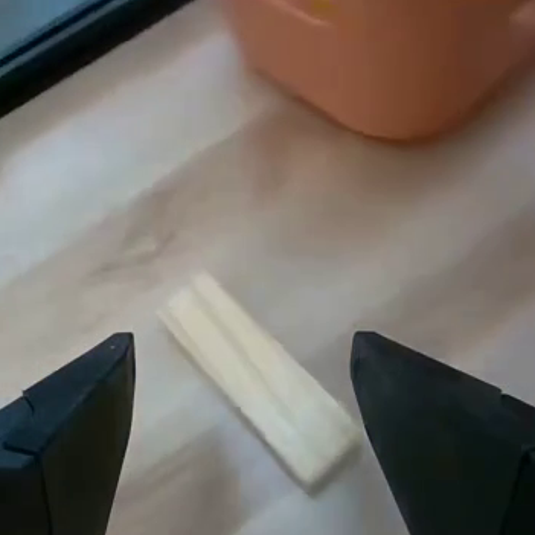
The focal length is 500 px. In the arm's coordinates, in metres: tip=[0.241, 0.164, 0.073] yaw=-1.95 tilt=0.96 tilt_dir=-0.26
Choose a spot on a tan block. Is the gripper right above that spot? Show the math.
Tan block: pixel (261, 380)
Spot straight below the gripper: (258, 430)
Error right in the picture ~ 0.002 m
Error up in the picture ~ 0.016 m
Picture right, in the arm's axes = (cos(yaw), sin(yaw)) = (cos(-1.95), sin(-1.95)) = (-0.370, -0.929)
Picture up, in the arm's axes = (-sin(yaw), cos(yaw)) = (0.929, -0.370)
Move = error right * picture right + error up * picture up = 0.002 * (-0.370, -0.929) + 0.016 * (0.929, -0.370) = (0.014, -0.008) m
Goal = tip + move = (0.241, 0.164) + (0.014, -0.008) = (0.255, 0.156) m
Length of the move = sqrt(0.014**2 + (-0.008)**2) = 0.016 m
Lined up (within 0.02 m)? 0.016 < 0.02, so yes
